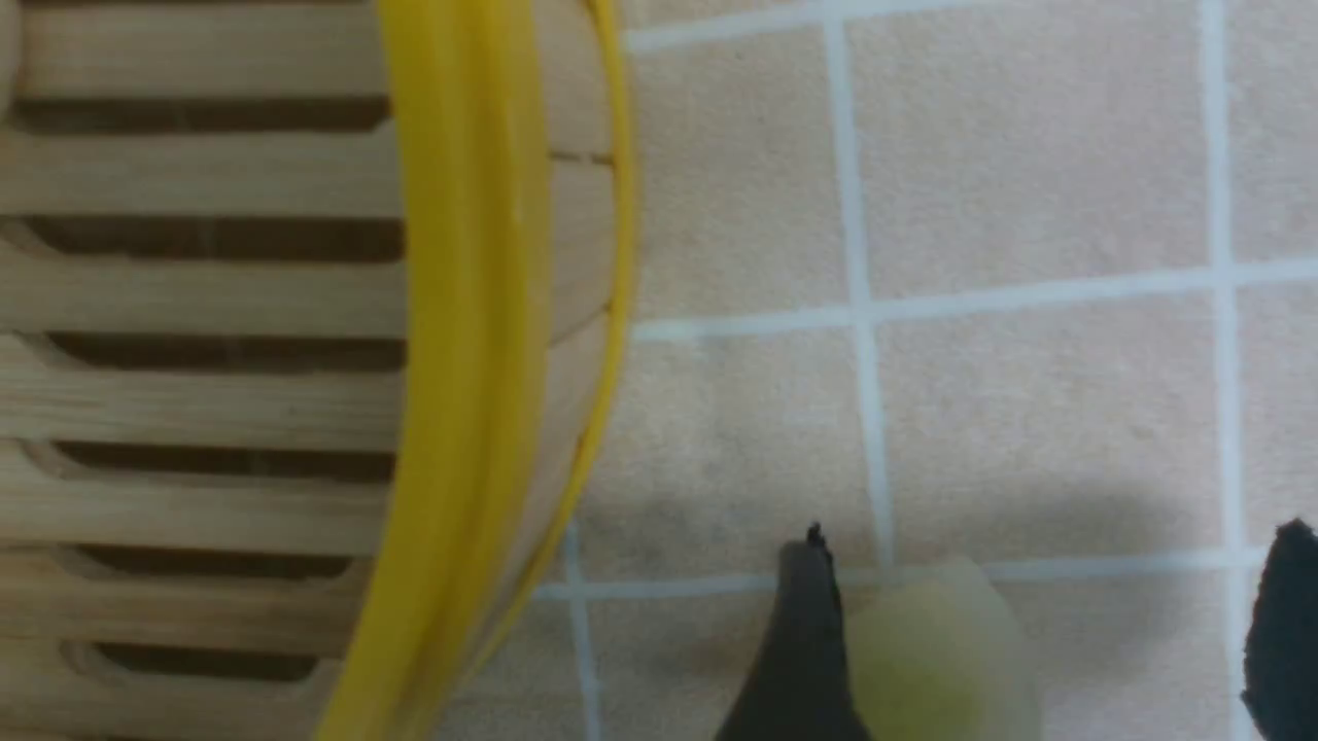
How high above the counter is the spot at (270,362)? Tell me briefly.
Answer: Its height is 2.2 cm.
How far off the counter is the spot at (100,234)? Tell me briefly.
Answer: Its height is 1.9 cm.
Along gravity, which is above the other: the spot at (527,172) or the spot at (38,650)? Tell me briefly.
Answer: The spot at (527,172) is higher.
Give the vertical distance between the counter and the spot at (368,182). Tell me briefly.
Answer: Its height is 2.8 cm.
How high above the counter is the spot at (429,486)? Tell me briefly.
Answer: Its height is 6.3 cm.
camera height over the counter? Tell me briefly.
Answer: It's 12.8 cm up.
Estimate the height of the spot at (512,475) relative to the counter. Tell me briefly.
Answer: It's 5.7 cm up.
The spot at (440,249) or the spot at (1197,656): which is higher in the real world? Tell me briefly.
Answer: The spot at (440,249) is higher.
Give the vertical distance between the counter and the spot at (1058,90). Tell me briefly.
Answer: Its height is 0.0 cm.
